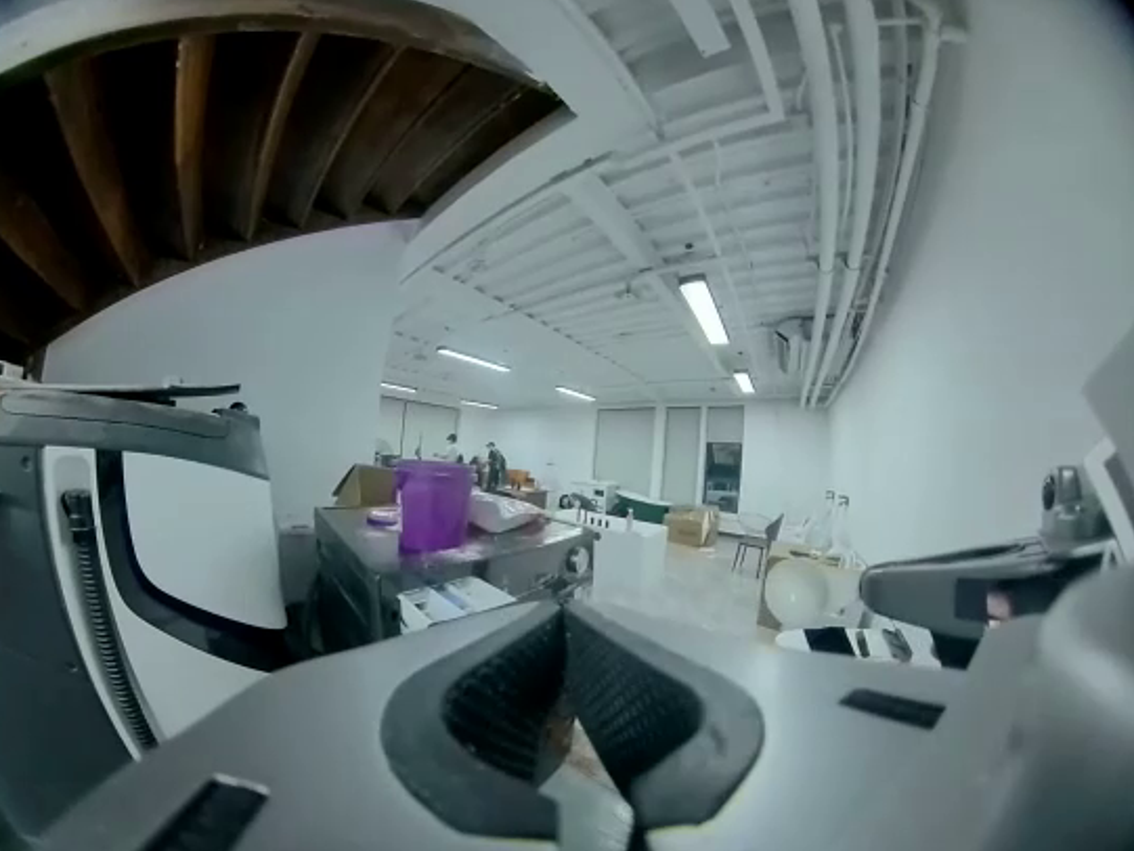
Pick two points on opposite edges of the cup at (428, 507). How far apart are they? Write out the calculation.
Physical span ≈ 13.6 cm
Edge pixels: (399, 507), (470, 507)
Apparent span = 470 − 399 = 71 px
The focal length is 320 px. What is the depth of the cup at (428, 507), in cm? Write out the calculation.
Depth = focal length × physical span / apparent span = 320 × 13.6 / 71 = 61.3 cm
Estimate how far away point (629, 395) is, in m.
5.419
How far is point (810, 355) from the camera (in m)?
2.657
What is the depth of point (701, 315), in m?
2.213
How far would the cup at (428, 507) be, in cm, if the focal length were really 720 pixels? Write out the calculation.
Depth = focal length × physical span / apparent span = 720 × 13.6 / 71 = 137.9 cm
